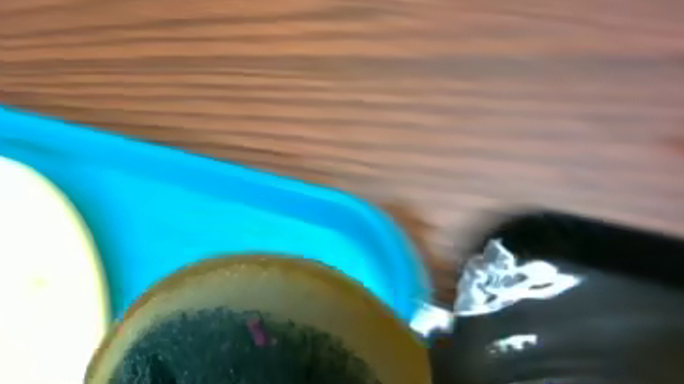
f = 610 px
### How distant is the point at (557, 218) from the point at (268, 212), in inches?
4.6

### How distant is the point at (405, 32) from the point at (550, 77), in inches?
2.5

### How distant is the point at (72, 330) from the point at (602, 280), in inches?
8.9

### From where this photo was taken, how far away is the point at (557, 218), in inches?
8.3

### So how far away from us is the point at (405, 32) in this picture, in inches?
11.2

